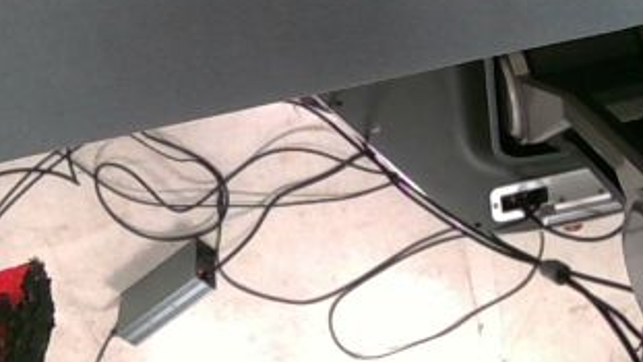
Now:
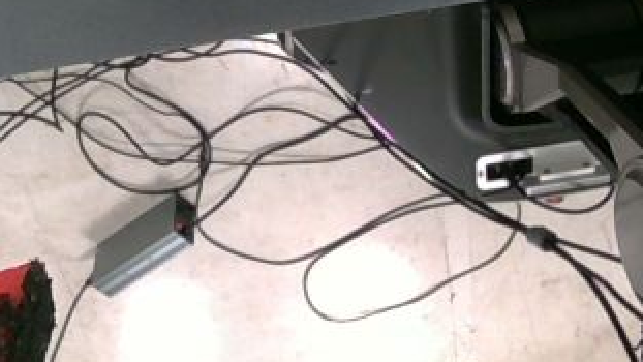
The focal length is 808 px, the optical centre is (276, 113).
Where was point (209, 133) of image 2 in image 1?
[225, 177]
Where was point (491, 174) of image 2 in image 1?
[506, 206]
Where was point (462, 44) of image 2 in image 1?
[466, 79]
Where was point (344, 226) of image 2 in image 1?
[366, 262]
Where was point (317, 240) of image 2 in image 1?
[340, 278]
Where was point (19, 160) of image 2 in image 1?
[39, 213]
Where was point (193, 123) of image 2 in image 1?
[209, 168]
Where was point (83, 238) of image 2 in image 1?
[106, 288]
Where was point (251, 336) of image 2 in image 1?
out of view
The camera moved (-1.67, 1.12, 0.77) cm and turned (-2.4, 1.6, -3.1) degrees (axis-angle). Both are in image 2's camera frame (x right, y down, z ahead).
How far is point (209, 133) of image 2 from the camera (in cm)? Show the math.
Match in image 1: (225, 177)
Lens distortion: small
Corrected for the turn = (225, 177) rotated by (2.4, -1.6, 3.1) degrees = (200, 140)
Disparity in x = 200 - 209 = -9 px, too small to triangulate
Depth ≈ 137.9 cm
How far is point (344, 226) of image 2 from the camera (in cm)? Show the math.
Match in image 1: (366, 262)
Lens distortion: small
Corrected for the turn = (366, 262) rotated by (2.4, -1.6, 3.1) degrees = (335, 231)
Disparity in x = 335 - 344 = -9 px, too small to triangulate
Depth ≈ 153.8 cm
